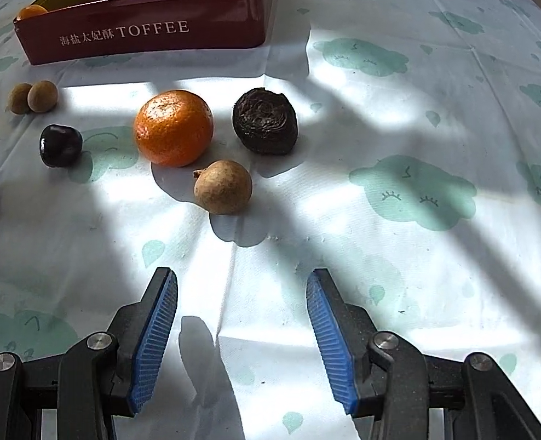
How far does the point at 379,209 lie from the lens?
0.16m

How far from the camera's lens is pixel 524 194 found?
0.532 feet

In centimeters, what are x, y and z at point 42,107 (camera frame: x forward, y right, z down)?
(19.3, -16.3, -7.9)

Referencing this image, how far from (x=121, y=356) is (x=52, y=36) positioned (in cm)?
28.3

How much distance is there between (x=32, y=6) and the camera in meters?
0.21

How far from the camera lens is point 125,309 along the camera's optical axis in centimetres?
9.1

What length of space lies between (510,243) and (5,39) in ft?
1.78

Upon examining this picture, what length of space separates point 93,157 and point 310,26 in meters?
0.20

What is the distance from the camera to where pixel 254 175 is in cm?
16.8

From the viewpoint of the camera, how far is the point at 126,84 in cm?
21.1

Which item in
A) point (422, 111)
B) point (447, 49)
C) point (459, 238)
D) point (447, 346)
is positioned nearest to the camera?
point (447, 346)

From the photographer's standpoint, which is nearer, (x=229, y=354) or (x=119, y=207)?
(x=229, y=354)

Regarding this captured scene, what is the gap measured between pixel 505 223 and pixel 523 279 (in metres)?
0.03

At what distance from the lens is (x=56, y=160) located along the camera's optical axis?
16.4cm

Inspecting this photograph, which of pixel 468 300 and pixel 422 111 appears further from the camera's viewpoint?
pixel 422 111

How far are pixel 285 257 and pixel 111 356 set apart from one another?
88 mm

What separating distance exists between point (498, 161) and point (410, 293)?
112mm

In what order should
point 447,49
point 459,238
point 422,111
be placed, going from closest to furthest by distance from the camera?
point 459,238 < point 422,111 < point 447,49

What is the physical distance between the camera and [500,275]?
0.14 m

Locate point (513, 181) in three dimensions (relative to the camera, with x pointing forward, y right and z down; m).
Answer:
(0.167, 0.150, -0.020)

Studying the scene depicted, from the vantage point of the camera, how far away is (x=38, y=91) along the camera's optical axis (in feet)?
0.61

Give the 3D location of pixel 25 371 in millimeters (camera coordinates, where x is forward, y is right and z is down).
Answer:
(64, -62, 41)

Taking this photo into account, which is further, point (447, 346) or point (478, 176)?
point (478, 176)
